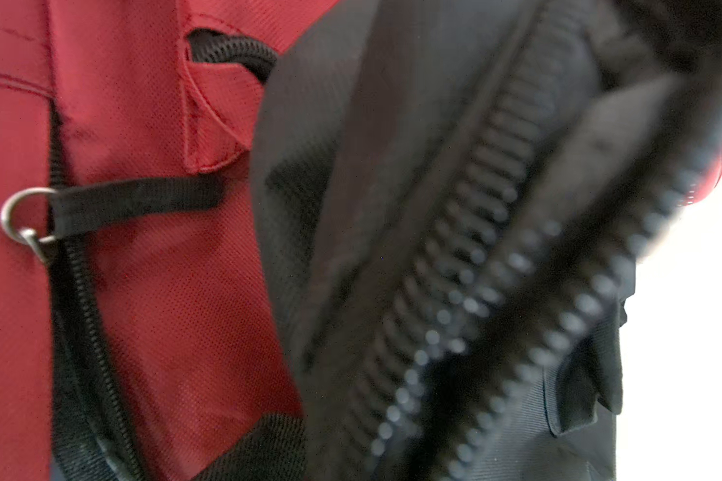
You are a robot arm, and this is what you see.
**Which side should I shove the black fabric located at [96, 207] from, right or left, so it slides out of the frame across the more distant side edge?**
Left

**One statement says the black fabric located at [96, 207] is right of the image centre; another says it is left. Which should be accepted, the second or the first?**
The second

